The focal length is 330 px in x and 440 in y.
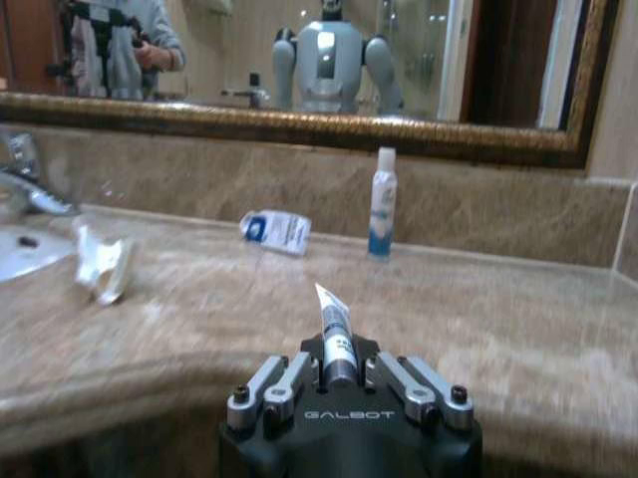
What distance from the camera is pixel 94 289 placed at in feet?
1.23

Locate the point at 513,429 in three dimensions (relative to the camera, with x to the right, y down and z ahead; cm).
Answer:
(15.9, 11.4, 26.7)

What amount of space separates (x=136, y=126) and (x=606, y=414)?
0.82m

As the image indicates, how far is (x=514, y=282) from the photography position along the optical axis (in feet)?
1.68

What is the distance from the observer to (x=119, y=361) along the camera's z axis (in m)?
0.29

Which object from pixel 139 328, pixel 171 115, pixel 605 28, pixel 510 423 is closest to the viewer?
pixel 510 423

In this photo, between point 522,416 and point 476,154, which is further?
point 476,154

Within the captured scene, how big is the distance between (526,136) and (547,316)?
0.26m

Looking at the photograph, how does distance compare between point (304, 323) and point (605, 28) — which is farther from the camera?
point (605, 28)

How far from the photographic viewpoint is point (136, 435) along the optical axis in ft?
0.95

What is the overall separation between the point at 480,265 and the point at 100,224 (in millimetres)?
724

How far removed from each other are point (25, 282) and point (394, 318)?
0.46m

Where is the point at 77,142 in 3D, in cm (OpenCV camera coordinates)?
(-54.4, -17.2, 71.5)

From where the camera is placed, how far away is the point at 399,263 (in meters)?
0.55

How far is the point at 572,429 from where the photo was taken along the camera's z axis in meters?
0.26

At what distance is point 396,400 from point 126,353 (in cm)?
26.7

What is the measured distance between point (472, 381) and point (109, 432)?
0.32 m

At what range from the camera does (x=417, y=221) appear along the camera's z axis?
2.062 feet

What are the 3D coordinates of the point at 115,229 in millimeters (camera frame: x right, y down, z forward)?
(-388, -23, 604)

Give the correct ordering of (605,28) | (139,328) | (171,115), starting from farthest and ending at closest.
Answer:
(171,115) → (605,28) → (139,328)

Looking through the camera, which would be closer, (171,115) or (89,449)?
(89,449)

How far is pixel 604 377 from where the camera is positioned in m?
0.31

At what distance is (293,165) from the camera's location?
0.65 meters
